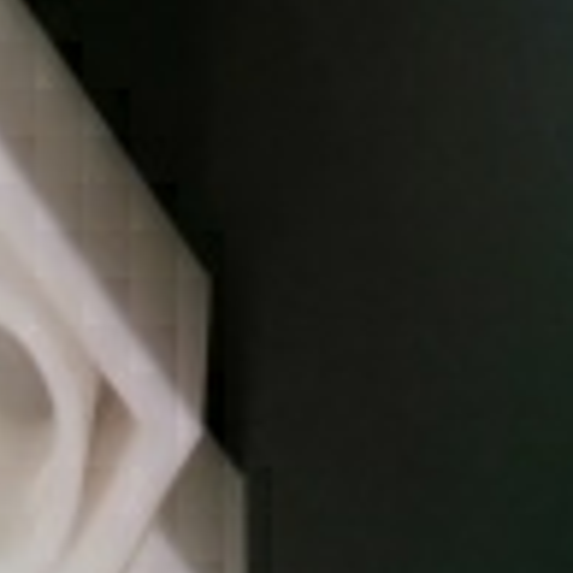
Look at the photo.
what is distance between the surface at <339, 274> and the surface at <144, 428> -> 4.6 centimeters
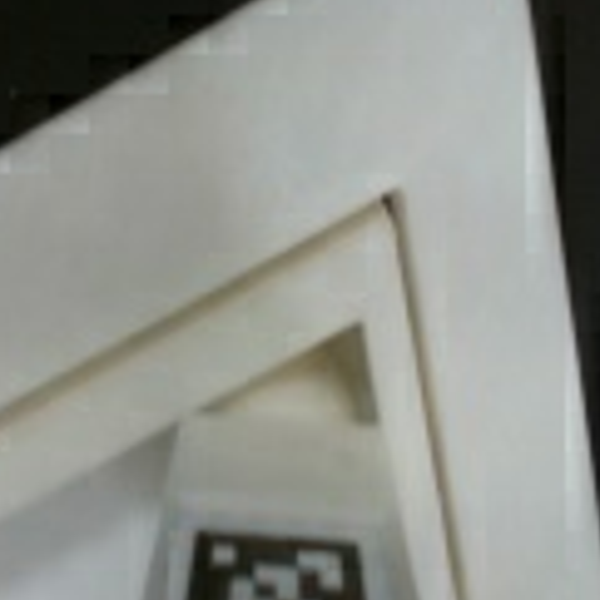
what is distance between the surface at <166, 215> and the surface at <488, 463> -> 5.1 centimeters
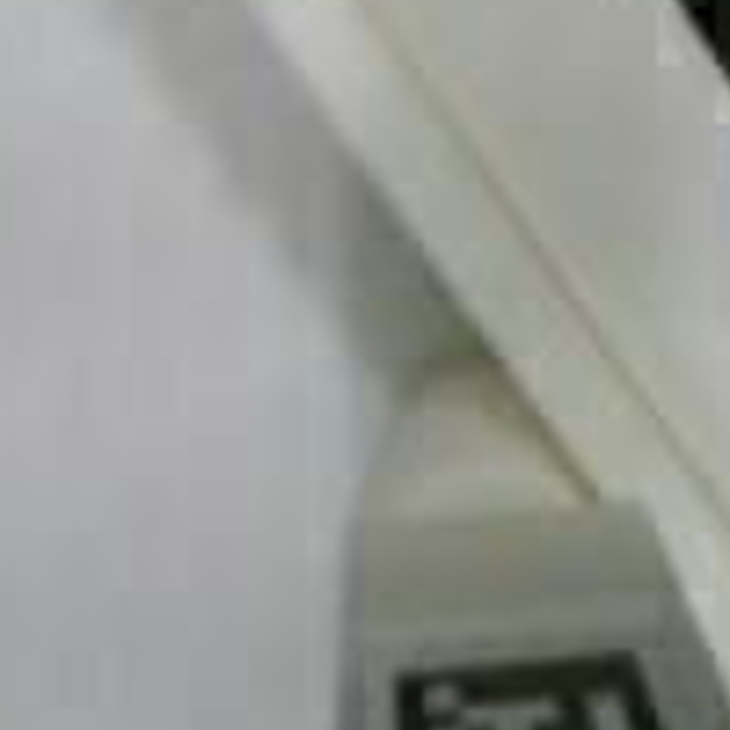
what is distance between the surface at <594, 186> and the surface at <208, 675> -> 6.8 centimeters
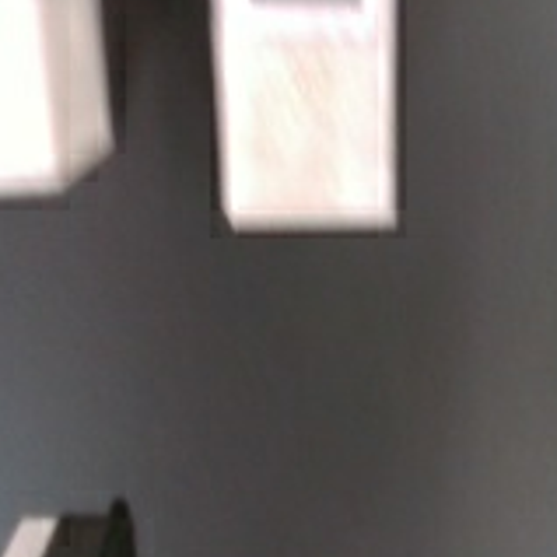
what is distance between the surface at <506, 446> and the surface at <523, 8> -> 6.4 centimeters
